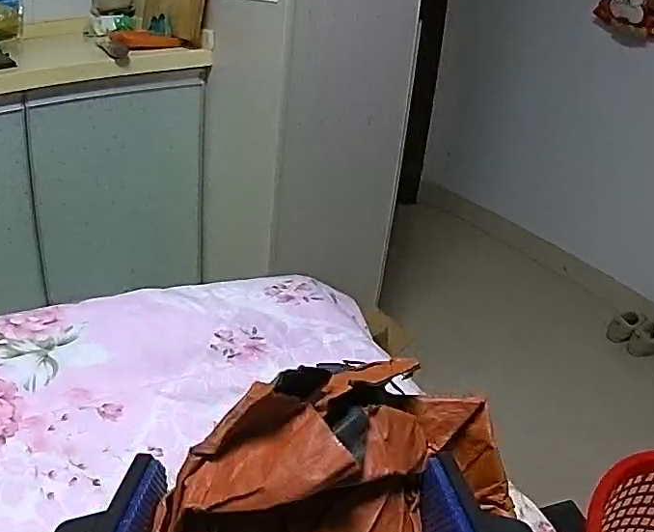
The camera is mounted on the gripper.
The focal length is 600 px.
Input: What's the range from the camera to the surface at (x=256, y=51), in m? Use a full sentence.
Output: Seen from the camera, the surface at (x=256, y=51) lies at a depth of 1.026 m.
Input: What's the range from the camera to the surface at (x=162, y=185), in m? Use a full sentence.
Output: Seen from the camera, the surface at (x=162, y=185) lies at a depth of 1.231 m.
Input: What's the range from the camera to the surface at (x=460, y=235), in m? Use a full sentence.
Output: Seen from the camera, the surface at (x=460, y=235) lies at a depth of 2.368 m.
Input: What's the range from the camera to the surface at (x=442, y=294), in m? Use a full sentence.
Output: Seen from the camera, the surface at (x=442, y=294) lies at a depth of 1.933 m.
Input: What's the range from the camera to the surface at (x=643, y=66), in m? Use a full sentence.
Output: Seen from the camera, the surface at (x=643, y=66) lies at a depth of 1.724 m.
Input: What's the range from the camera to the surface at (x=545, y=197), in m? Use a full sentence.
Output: Seen from the camera, the surface at (x=545, y=197) lies at a depth of 2.202 m.
